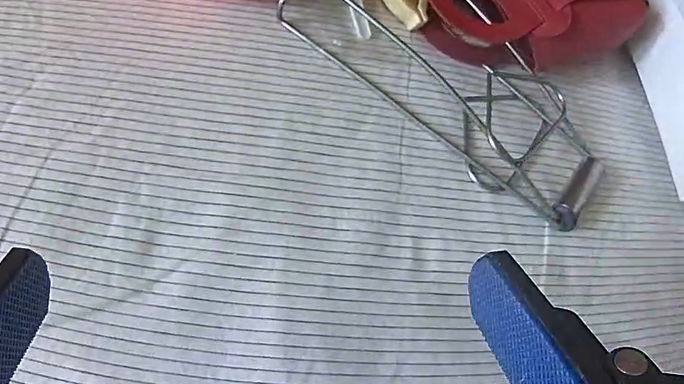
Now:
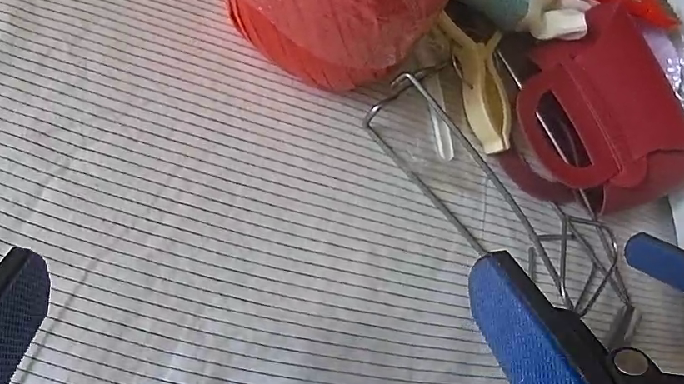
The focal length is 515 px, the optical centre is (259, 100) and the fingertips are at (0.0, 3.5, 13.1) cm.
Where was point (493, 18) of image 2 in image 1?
out of view
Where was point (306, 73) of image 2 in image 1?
out of view
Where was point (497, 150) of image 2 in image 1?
[416, 24]
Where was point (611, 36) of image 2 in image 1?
out of view
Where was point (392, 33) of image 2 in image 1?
out of view
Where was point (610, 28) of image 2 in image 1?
out of view
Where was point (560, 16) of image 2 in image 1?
out of view
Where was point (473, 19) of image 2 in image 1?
out of view
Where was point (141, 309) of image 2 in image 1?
[87, 181]
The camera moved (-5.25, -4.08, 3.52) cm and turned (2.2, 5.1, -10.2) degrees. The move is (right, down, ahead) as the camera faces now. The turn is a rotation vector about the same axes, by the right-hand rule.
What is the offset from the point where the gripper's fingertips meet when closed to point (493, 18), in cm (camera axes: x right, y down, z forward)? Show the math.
Match in image 1: out of view, so can't triangulate
Depth ≈ 24.7 cm
Right of the camera ≈ 12.2 cm
Down from the camera ≈ -4.3 cm
From the fingertips = (right, down, depth) - fingertips = (12.2, -4.3, 24.7) - (0.0, 3.5, 13.1) = (12.2, -7.8, 11.6) cm
Between the fingers? no
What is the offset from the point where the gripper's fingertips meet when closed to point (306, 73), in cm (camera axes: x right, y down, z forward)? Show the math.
Match in image 1: out of view, so can't triangulate
Depth ≈ 20.8 cm
Right of the camera = (x - centre x) · depth / focal length = (306 - 259) · 20.8 / 515 = 1.9 cm
Down from the camera = (y - centre y) · depth / focal length = (73 - 100) · 20.8 / 515 = -1.1 cm
From the fingertips = (right, down, depth) - fingertips = (1.9, -1.1, 20.8) - (0.0, 3.5, 13.1) = (1.9, -4.6, 7.7) cm
Between the fingers? no
